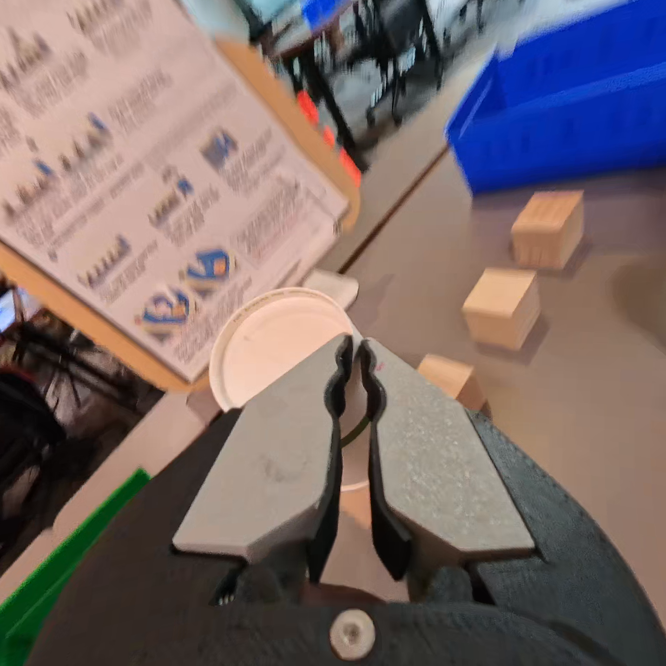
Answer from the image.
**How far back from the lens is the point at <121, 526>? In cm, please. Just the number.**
6.6

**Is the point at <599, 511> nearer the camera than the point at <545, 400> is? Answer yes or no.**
Yes

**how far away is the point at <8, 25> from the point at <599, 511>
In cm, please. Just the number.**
62.5

